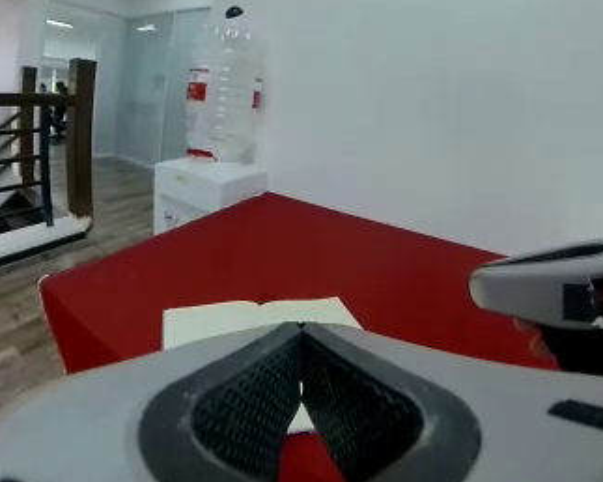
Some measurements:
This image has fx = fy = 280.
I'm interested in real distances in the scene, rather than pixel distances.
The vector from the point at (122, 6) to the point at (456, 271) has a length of 552 centimeters.
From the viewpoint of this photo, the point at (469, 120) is 73 centimeters away.
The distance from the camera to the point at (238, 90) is 79 centimeters.
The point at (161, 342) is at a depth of 36 centimeters.
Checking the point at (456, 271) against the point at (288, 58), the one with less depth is the point at (456, 271).
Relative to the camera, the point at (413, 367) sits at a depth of 8 centimeters.
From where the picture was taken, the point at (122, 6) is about 306 centimeters away.
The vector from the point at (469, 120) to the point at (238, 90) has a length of 73 centimeters.
